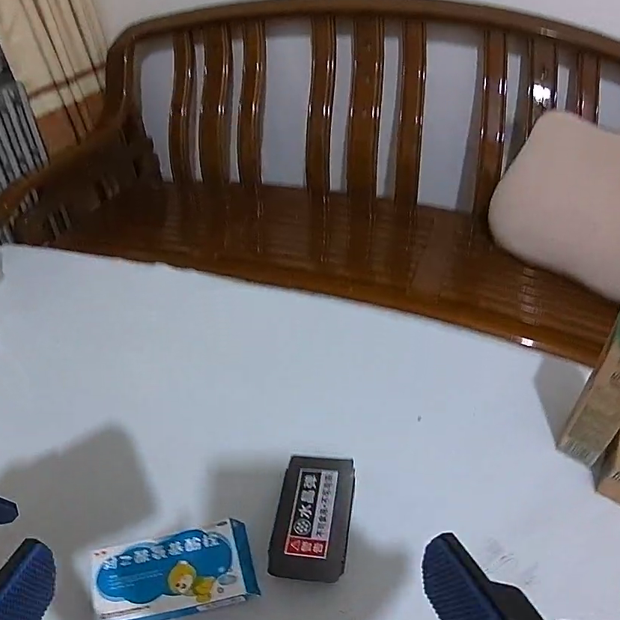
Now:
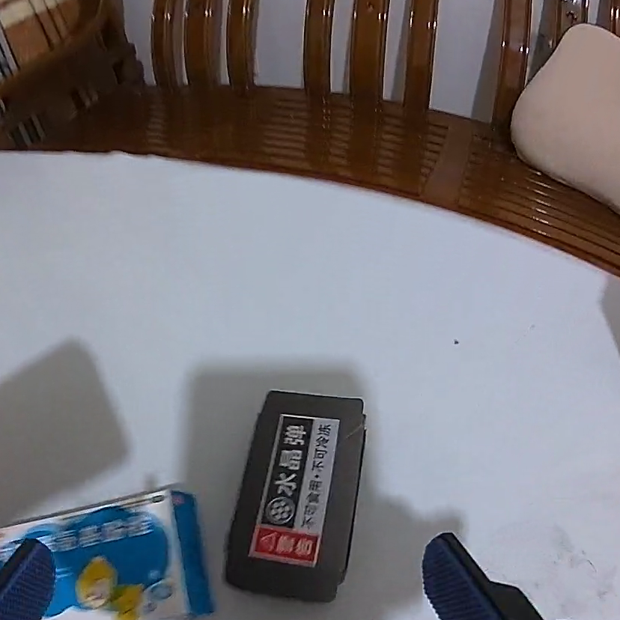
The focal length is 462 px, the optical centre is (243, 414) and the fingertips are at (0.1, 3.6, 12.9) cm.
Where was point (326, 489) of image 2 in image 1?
[330, 513]
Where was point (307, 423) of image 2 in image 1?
[317, 474]
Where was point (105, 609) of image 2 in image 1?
[188, 593]
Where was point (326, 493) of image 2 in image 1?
[330, 516]
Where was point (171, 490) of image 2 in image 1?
[230, 518]
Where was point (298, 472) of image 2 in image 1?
[312, 504]
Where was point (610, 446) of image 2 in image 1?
[538, 484]
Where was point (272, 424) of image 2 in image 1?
[295, 476]
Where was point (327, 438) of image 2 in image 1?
[330, 483]
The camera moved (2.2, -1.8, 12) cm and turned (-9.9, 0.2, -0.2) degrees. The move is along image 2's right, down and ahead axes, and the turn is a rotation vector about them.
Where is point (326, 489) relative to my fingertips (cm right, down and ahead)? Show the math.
In image 1: (330, 513)
Lens distortion: small
Without the rotation = (330, 513) rotated by (9.9, -0.2, 0.2) degrees = (326, 432)
Parallax in y = 432 - 489 = -57 px
Pixels from centre = 432 - 414 = 18 px
Depth = (focal length × move down - pixels from centre × move ahead) / parallax = (462 × (-1.8) - 18 × 12) / (-57) = (-831.6 - 216) / (-57) = -1047.6 / (-57) = 18.4 cm
Right of the camera = (x - centre x) × depth / focal length = (326 - 243) × 18.4 / 462 = 3.3 cm
Down from the camera = (y - centre y) × depth / focal length = (489 - 414) × 18.4 / 462 = 3.0 cm
Offset = (right, down, depth) - fingertips = (3.3, 3.0, 18.4) - (0.1, 3.6, 12.9) = (3.2, -0.6, 5.5) cm
Between the fingers? no
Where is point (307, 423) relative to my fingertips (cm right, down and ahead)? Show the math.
In image 1: (317, 474)
Lens distortion: small
Without the rotation = (317, 474) rotated by (9.9, -0.2, 0.2) degrees = (315, 394)
Parallax in y = 394 - 423 = -29 px
Pixels from centre = 394 - 414 = -20 px
Depth = (focal length × move down - pixels from centre × move ahead) / parallax = (462 × (-1.8) - (-20) × 12) / (-29) = (-831.6 - (-240)) / (-29) = -591.6 / (-29) = 20.4 cm
Right of the camera = (x - centre x) × depth / focal length = (307 - 243) × 20.4 / 462 = 2.8 cm
Down from the camera = (y - centre y) × depth / focal length = (423 - 414) × 20.4 / 462 = 0.4 cm
Offset = (right, down, depth) - fingertips = (2.8, 0.4, 20.4) - (0.1, 3.6, 12.9) = (2.7, -3.2, 7.5) cm
Between the fingers? no
